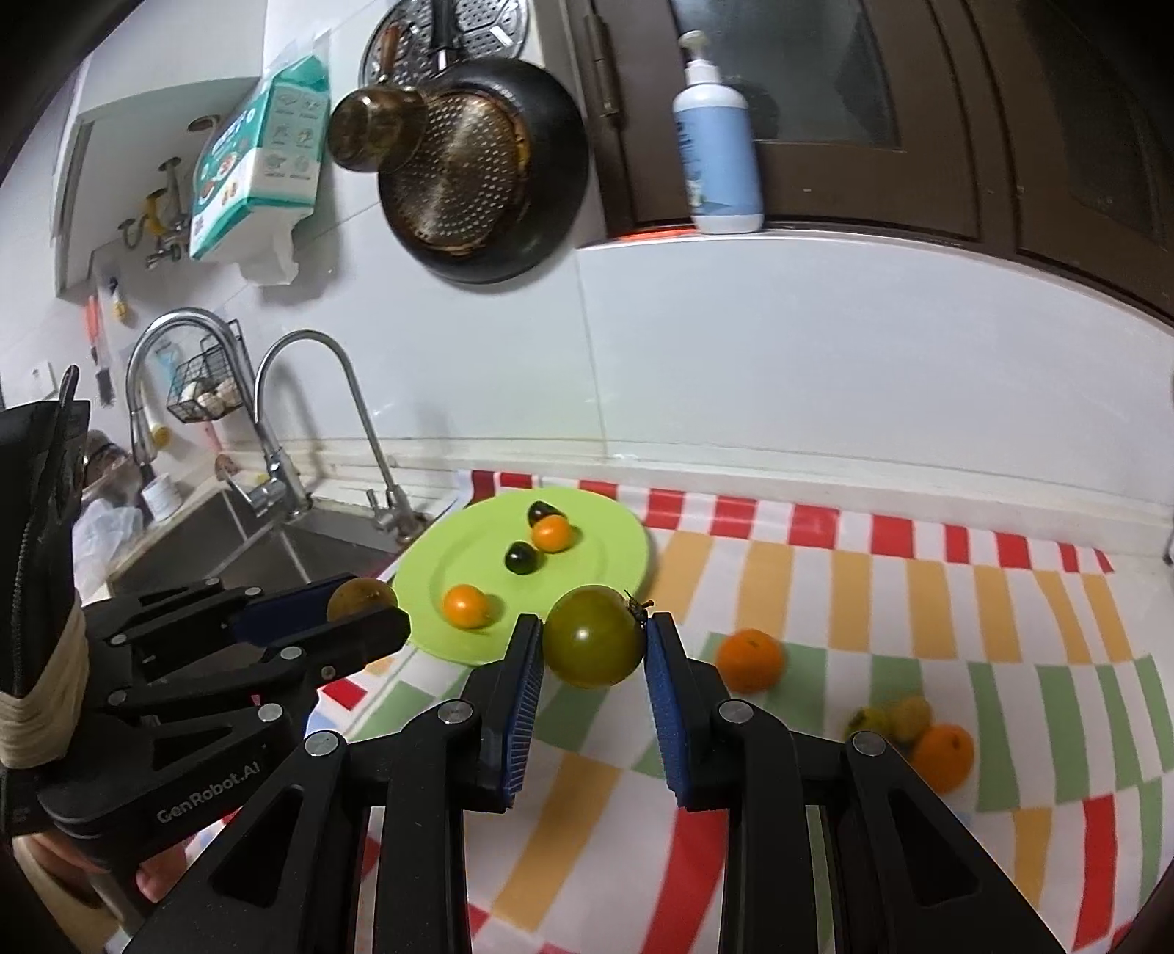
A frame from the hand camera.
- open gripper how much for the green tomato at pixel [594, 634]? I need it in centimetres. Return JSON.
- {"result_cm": 2.6}
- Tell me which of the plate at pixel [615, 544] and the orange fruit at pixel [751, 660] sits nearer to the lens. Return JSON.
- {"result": "orange fruit"}
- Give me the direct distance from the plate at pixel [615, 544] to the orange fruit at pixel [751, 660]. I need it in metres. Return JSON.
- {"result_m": 0.166}
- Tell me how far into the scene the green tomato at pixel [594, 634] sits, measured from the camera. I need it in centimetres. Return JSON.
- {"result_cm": 10.6}
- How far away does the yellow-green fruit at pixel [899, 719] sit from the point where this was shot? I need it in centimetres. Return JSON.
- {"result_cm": 19.1}
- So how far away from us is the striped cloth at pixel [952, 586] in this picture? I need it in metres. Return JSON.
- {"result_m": 0.278}
